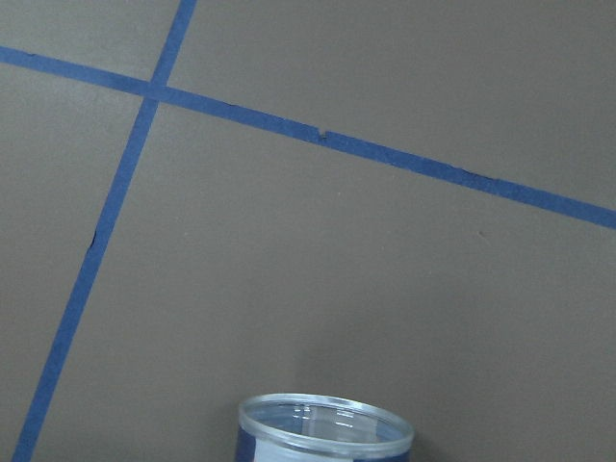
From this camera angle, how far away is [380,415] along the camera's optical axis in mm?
225

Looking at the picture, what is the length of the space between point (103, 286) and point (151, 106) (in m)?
0.108

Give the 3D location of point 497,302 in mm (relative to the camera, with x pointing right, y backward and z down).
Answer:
(101, -239, 37)

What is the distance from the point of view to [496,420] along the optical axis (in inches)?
9.05

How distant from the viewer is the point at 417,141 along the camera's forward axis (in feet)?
0.834

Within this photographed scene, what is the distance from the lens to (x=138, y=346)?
24.2 cm

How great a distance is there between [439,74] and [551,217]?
0.335 feet

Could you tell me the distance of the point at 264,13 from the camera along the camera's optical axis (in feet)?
0.888

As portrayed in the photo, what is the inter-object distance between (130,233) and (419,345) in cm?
17.0

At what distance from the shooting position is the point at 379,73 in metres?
0.262

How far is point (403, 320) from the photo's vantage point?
239mm

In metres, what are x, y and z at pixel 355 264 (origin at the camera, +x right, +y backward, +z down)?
(0.026, -0.245, 0.017)

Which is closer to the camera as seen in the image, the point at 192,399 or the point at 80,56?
the point at 192,399

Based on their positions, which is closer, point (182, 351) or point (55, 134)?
point (182, 351)

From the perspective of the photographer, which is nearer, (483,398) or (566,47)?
(483,398)

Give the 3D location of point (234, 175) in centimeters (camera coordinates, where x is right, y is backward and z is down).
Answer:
(-4.2, -25.5, -3.3)

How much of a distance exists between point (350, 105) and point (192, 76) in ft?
0.315

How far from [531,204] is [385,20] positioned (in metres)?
0.137

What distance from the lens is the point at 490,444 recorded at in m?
0.228

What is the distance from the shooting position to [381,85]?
261 mm

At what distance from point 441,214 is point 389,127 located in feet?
0.189
